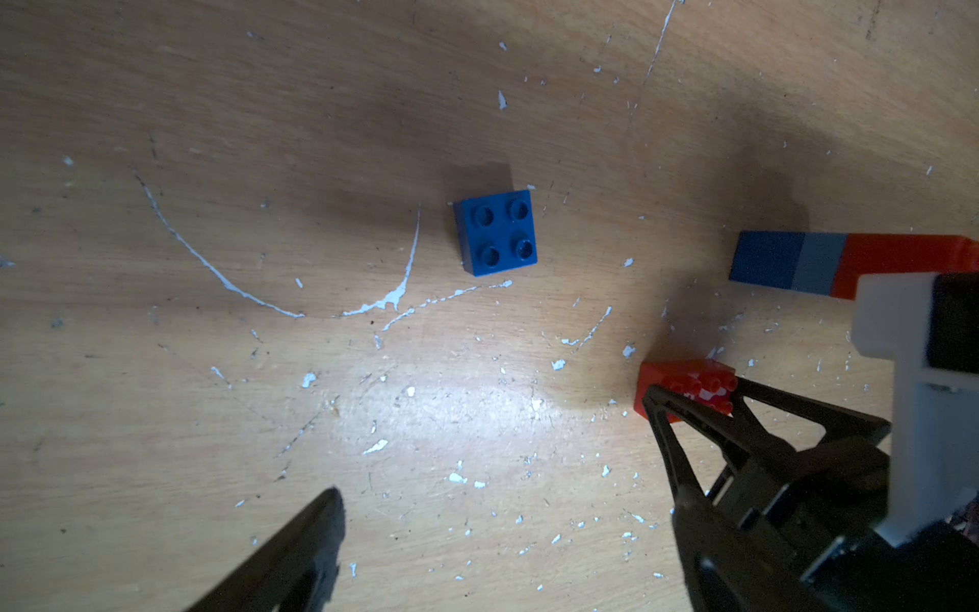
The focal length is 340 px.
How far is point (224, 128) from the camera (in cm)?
12.8
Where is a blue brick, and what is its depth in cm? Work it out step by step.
Pixel: (494, 220)
Endpoints: (459, 240), (533, 228)
Size in the image = sqrt((533 - 459)**2 + (240 - 228)**2) = 75 px
Real size ~ 3.4 cm
Depth = focal length * real size / size in the image = 340 * 3.4 / 75 = 15.4 cm
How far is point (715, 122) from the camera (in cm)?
20.7
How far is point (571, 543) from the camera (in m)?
0.24
